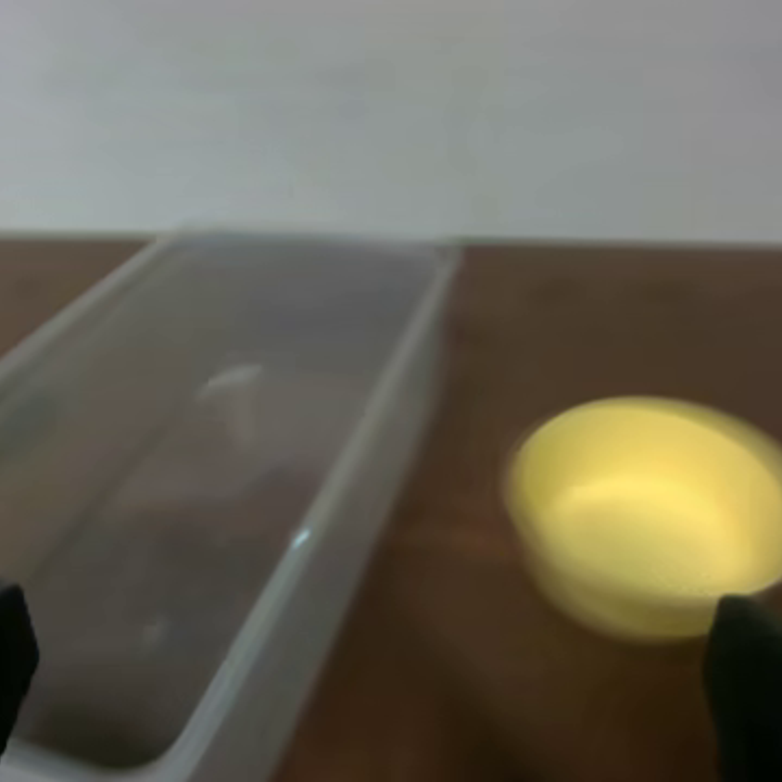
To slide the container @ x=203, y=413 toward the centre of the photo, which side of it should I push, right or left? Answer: left
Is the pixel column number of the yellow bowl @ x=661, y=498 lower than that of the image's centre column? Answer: no
